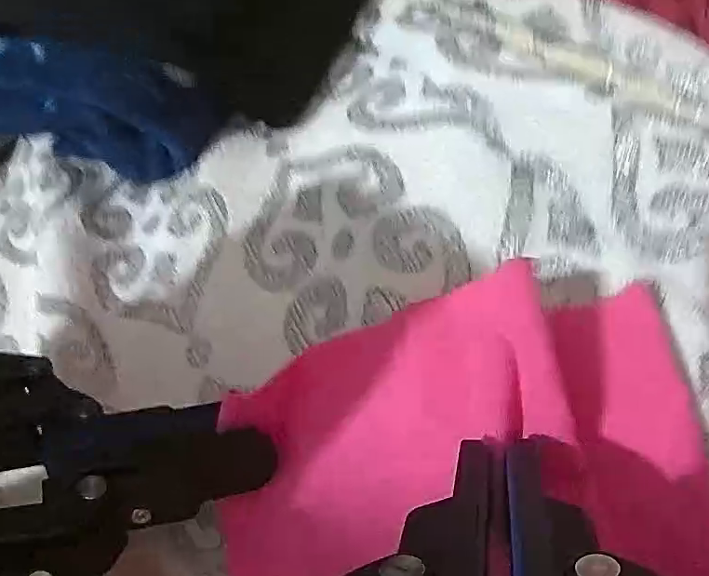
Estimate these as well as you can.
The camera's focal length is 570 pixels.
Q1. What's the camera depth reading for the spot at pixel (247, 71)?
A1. Close to 22.4 cm.

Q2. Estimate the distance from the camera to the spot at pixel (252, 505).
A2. Looks like 14.7 cm.

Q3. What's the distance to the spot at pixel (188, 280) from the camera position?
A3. Somewhere near 19.6 cm.

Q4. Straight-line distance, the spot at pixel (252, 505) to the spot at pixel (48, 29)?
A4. Approximately 20.1 cm.

